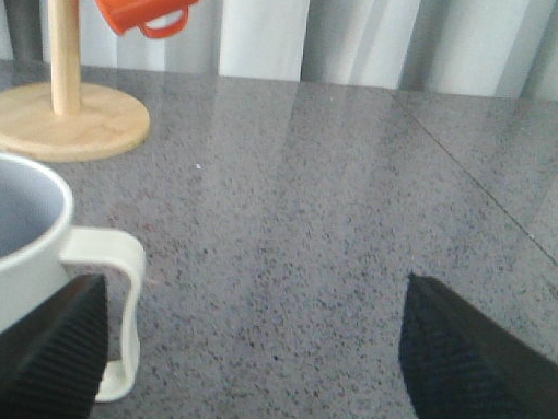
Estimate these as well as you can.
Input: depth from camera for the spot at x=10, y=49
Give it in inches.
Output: 21.3 inches.
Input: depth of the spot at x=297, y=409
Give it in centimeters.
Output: 24.7 centimeters.
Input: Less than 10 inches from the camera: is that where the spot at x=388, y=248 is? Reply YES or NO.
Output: NO.
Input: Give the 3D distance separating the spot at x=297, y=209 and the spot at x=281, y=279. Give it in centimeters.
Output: 7.9 centimeters.
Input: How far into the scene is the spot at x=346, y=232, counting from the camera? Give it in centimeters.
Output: 37.2 centimeters.
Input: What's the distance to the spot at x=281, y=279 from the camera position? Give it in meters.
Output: 0.319 meters.
